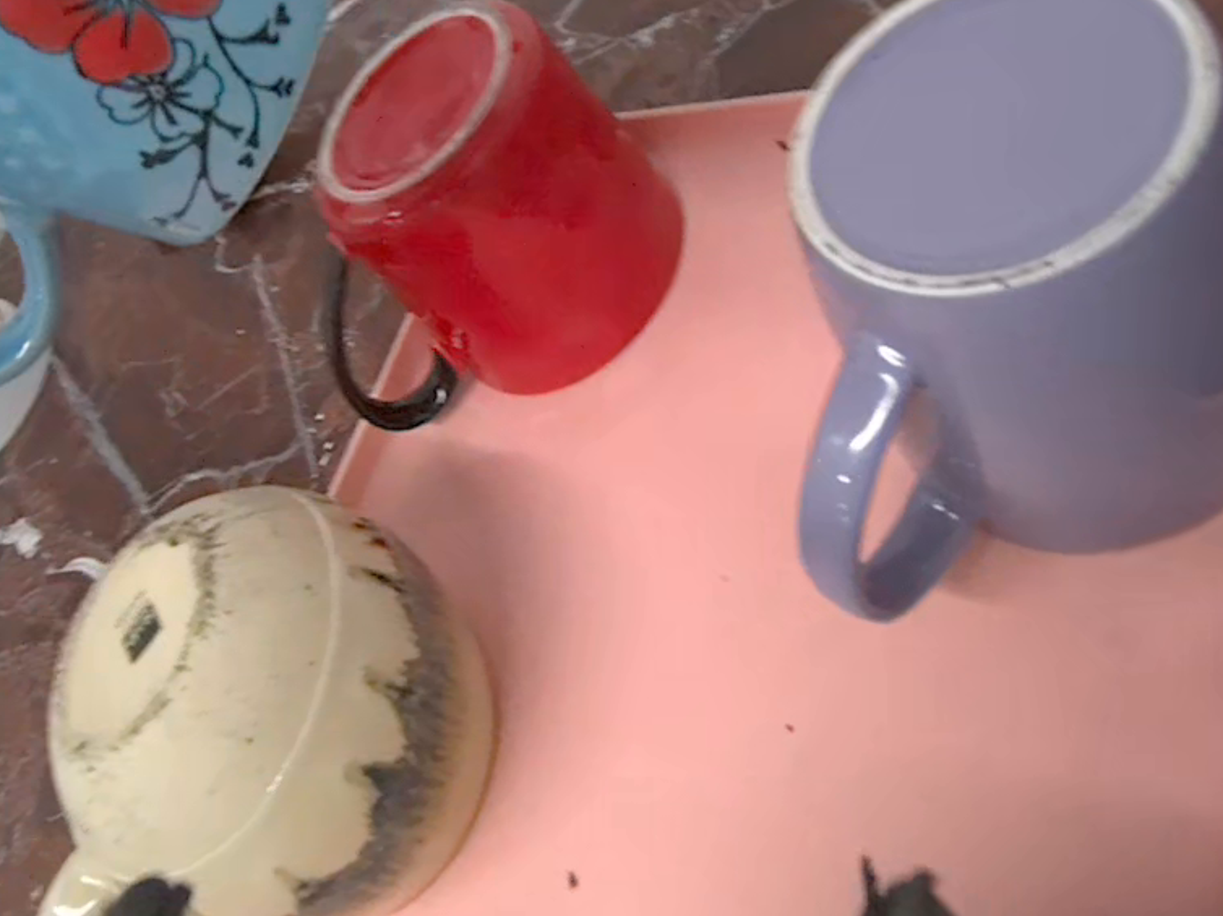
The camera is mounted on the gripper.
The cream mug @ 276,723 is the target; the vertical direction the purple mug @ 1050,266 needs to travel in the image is down.
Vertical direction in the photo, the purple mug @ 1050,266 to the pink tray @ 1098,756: down.
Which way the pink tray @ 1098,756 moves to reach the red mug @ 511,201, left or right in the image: left.
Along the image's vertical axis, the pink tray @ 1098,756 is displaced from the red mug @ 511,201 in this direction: down.
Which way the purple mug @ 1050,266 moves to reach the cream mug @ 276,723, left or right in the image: left.
